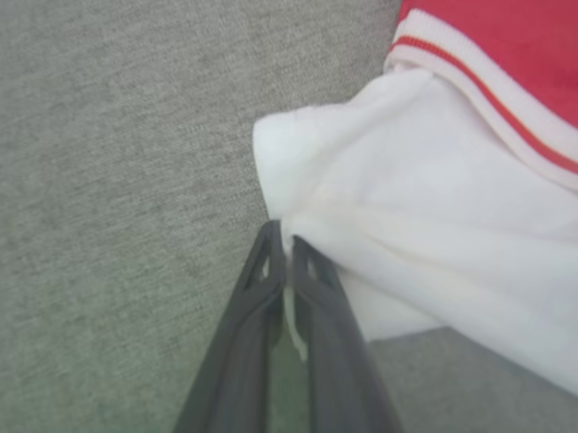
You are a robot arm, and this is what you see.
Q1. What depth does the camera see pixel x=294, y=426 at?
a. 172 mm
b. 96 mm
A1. b. 96 mm

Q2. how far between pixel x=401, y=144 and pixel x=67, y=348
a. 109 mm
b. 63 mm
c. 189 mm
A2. a. 109 mm

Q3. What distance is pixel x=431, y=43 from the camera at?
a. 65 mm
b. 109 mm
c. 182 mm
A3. b. 109 mm

